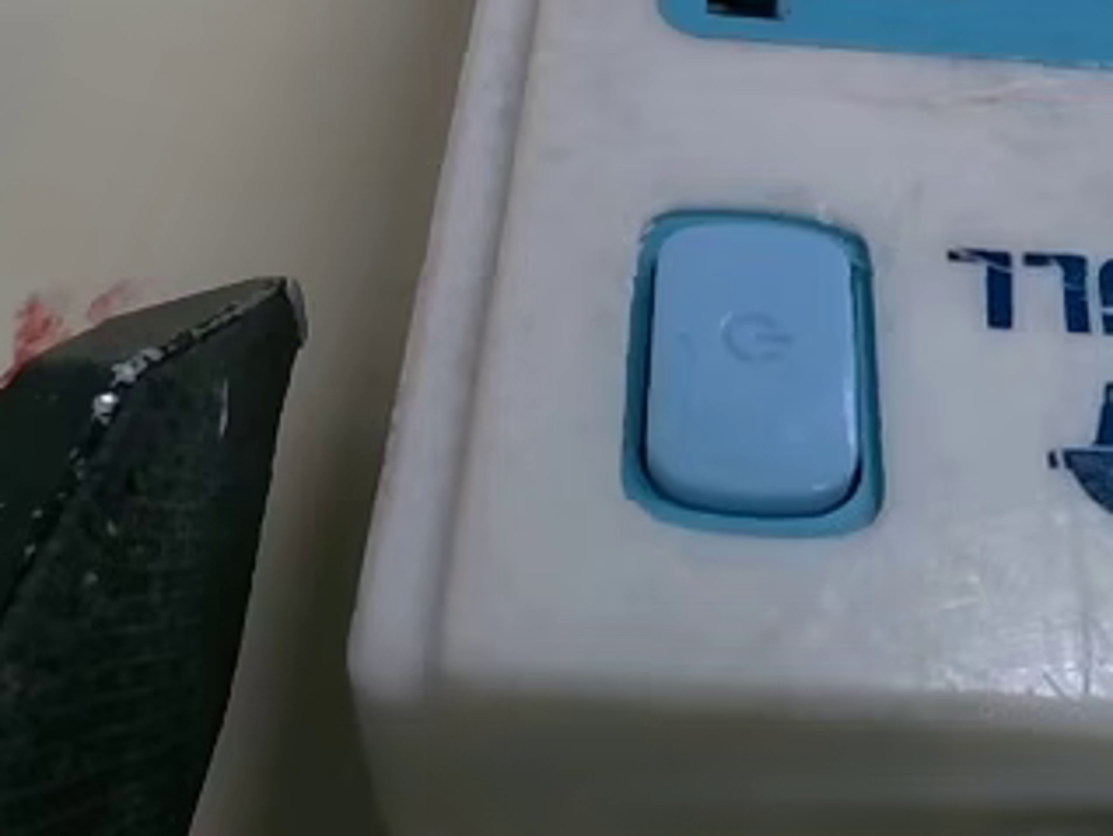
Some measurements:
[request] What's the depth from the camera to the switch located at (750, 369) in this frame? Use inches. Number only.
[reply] 2.8
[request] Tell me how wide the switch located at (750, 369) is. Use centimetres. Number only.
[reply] 1.3
